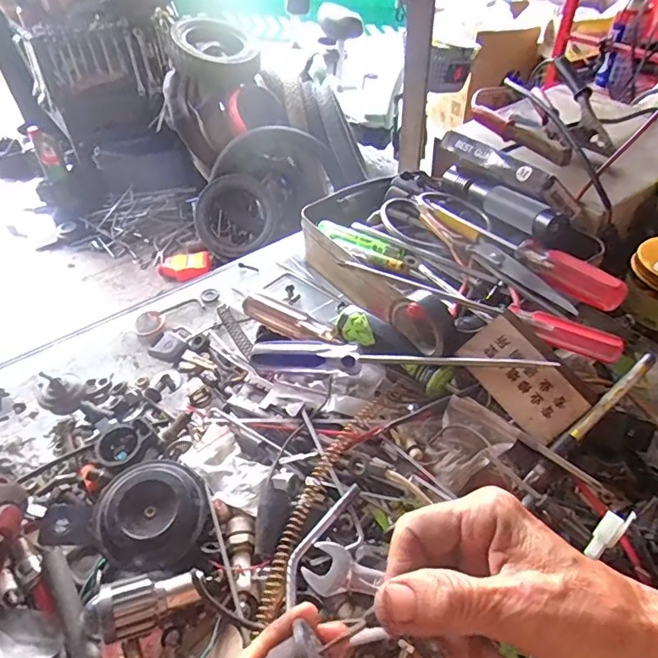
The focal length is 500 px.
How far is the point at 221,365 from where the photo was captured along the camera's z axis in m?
0.441

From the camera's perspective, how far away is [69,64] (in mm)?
2255

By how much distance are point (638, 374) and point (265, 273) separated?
14.09 inches

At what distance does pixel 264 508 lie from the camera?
321 mm

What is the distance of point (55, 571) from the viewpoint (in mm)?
310

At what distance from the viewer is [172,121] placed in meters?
2.168

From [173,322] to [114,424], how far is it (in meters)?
0.137

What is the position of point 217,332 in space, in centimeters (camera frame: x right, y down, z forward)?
(-10.6, 0.4, 47.6)

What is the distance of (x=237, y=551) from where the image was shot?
0.317 meters

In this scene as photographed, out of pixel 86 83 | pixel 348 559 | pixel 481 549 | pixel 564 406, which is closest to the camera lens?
pixel 481 549

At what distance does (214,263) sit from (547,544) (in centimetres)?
218.0

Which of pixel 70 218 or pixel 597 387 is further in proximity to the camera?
pixel 70 218

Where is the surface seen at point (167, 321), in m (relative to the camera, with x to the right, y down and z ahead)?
(-0.157, -0.007, 0.486)

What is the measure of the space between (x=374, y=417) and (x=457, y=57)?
94.04 inches

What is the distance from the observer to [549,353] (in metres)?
0.360

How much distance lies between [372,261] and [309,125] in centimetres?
200.4

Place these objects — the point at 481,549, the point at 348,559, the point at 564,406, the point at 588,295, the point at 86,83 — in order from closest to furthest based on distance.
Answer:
the point at 481,549
the point at 348,559
the point at 564,406
the point at 588,295
the point at 86,83

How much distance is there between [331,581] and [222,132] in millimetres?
2308

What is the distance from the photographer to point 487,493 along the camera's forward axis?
0.777 ft

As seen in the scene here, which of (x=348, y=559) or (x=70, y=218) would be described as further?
(x=70, y=218)

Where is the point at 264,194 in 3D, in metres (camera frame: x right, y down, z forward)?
(-0.299, -0.628, 2.333)

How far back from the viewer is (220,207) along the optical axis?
230.5cm

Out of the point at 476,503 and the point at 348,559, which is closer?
the point at 476,503
